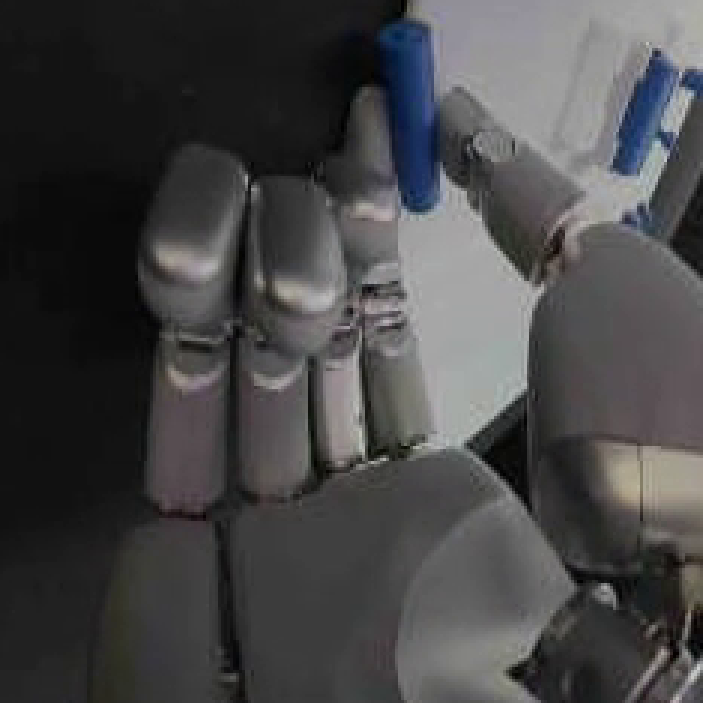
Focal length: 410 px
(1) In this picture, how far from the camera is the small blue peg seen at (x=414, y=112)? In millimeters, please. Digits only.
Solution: 105
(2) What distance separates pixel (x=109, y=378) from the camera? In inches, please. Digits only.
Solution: 5.1
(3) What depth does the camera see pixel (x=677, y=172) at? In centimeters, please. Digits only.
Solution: 39.0
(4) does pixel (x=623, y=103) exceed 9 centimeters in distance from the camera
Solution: Yes
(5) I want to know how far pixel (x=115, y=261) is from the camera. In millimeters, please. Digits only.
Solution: 106
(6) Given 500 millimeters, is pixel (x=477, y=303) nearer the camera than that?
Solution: Yes
